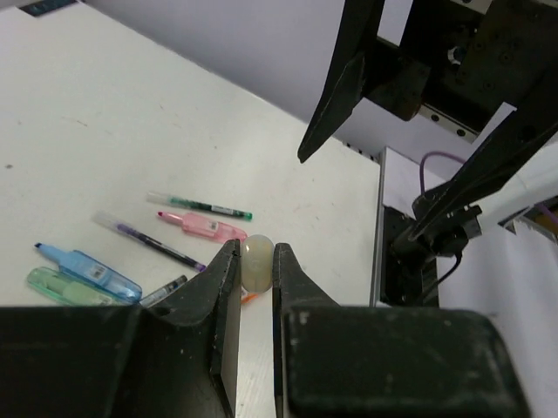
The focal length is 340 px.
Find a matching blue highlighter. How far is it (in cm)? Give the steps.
Location: (76, 265)
Edge pixels: (34, 245), (141, 293)
Span in pixels = sqrt((141 - 34)**2 + (293 - 245)**2) = 117 px
Real span ~ 11.7 cm
Depth = focal length * real span / span in pixels = 340 * 11.7 / 117 = 34.0 cm
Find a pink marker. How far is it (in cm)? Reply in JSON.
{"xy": [194, 224], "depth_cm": 42.7}
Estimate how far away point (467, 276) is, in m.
0.61
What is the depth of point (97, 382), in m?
0.03
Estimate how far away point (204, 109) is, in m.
0.59
